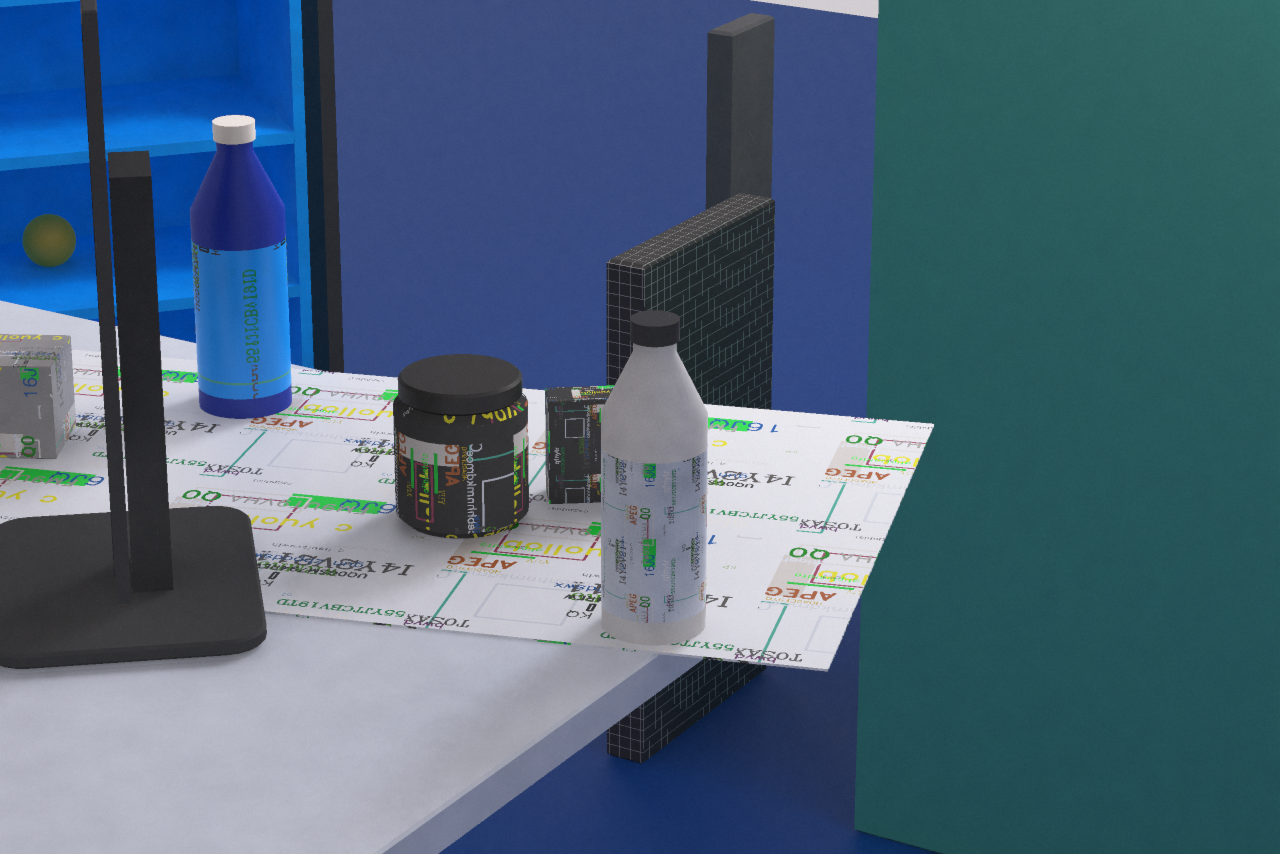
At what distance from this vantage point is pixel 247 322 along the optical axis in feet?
7.665

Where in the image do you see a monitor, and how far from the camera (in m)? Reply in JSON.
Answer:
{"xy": [73, 552], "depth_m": 2.108}

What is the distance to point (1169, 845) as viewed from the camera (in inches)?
133.68

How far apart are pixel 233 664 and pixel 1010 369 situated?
1490mm

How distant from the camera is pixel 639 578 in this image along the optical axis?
1.987 meters

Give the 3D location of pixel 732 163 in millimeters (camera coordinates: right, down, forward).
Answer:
(116, -330, 4104)

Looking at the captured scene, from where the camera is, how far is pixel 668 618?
1997 mm

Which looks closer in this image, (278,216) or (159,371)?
(159,371)

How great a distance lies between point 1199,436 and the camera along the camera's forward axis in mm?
3231

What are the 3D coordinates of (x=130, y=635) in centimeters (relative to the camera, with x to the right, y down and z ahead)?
(-30.9, 12.7, 199.0)

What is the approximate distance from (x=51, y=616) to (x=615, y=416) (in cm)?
37.2

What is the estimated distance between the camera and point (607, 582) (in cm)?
200.5

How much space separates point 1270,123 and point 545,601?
4.203ft

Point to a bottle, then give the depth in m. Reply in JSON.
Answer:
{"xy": [654, 492], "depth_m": 1.966}

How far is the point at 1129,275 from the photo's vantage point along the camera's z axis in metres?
3.216

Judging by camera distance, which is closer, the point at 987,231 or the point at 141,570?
the point at 141,570

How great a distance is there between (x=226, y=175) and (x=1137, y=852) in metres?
1.506

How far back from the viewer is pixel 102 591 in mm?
2051

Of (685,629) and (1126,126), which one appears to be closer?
(685,629)
